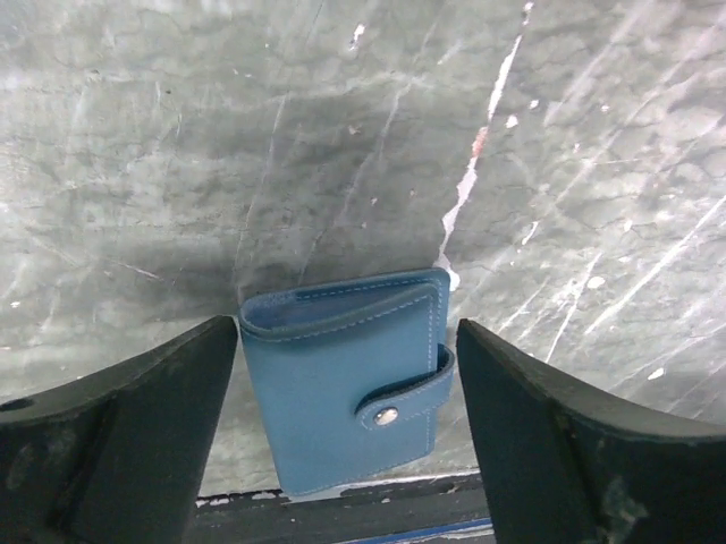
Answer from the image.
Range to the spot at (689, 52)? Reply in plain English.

It's about 15.0 centimetres away.

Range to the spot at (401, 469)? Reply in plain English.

It's about 24.5 centimetres away.

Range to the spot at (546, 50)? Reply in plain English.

It's about 13.6 centimetres away.

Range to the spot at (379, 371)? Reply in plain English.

It's about 16.4 centimetres away.

